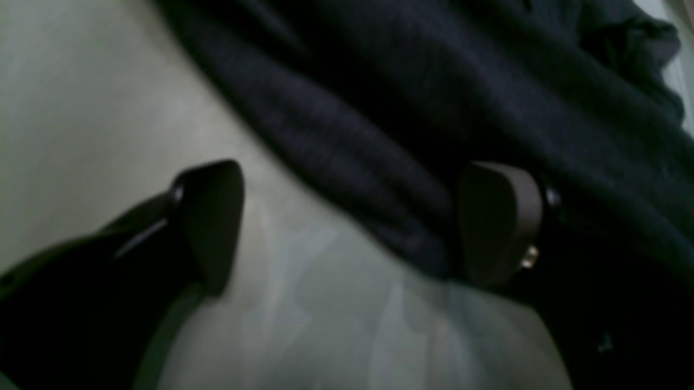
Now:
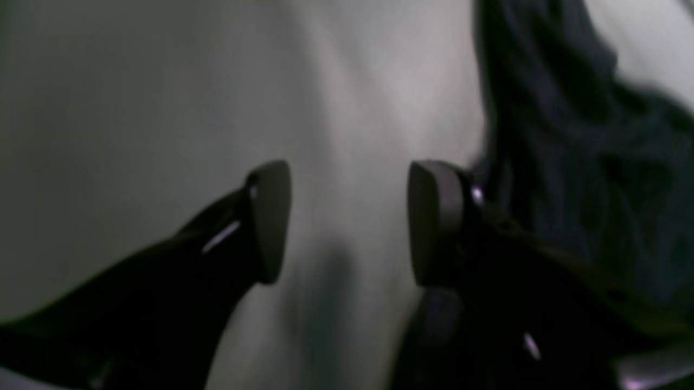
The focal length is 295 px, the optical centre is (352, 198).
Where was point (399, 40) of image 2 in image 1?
out of view
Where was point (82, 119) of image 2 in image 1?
out of view
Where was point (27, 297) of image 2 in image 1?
out of view
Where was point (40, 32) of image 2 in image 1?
out of view
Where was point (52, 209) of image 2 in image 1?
out of view
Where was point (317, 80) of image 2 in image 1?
out of view
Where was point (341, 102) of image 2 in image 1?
out of view
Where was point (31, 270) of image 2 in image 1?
out of view
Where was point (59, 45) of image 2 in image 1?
out of view
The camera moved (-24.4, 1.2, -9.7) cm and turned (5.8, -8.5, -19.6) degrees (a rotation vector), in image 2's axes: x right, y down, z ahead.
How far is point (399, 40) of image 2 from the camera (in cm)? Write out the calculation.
In image 1: out of view, so can't triangulate
Depth ~ 19.7 cm
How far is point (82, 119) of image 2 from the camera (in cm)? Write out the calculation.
In image 1: out of view, so can't triangulate
Depth ~ 14.3 cm
